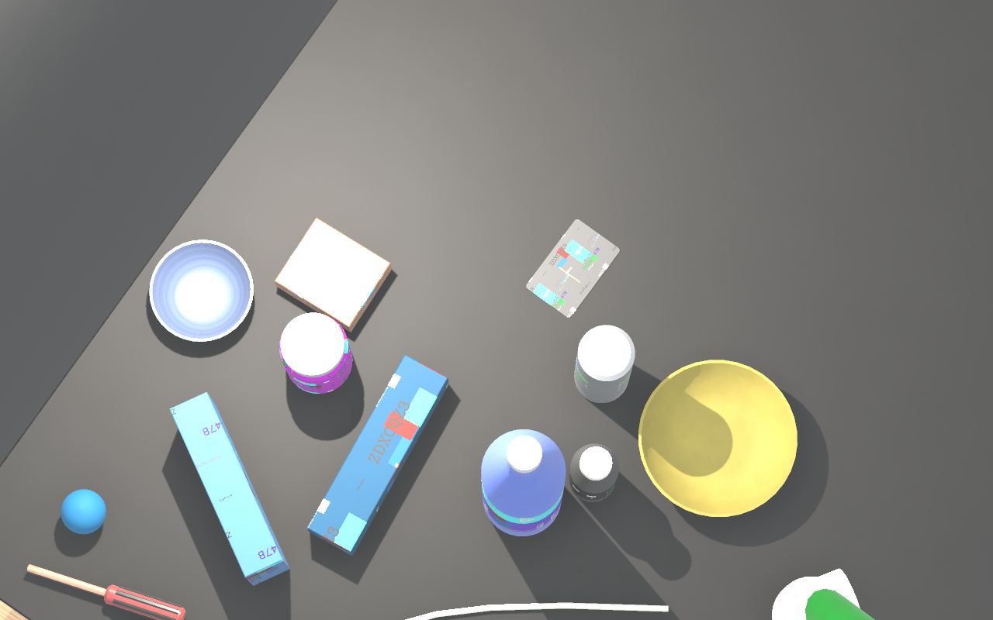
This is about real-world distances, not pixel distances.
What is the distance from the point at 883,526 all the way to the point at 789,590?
0.170 metres

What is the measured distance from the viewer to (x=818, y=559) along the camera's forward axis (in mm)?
2516

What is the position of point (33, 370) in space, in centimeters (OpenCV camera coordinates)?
(-53.5, 7.0, 303.5)

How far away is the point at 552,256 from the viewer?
2.574 meters

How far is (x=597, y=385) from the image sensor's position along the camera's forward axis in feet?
8.029

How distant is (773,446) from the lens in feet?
8.279

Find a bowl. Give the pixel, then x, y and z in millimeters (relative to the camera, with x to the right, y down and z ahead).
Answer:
[717,438], at (214, 124, 2535)

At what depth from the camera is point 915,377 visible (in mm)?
2550

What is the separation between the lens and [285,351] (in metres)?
2.458

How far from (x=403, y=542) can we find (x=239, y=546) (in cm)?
17.2

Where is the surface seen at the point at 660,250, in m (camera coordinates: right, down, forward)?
(0.161, -0.058, 2.575)

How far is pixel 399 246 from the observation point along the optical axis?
2577 mm

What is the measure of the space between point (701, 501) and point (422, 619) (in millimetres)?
289

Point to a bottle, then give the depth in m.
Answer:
[593,472], 2.420 m

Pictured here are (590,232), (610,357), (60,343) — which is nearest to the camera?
(610,357)

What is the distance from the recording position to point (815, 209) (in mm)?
2583

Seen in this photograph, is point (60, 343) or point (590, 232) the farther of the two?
point (60, 343)

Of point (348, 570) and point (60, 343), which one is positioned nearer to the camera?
point (348, 570)

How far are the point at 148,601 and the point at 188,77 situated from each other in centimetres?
66.3
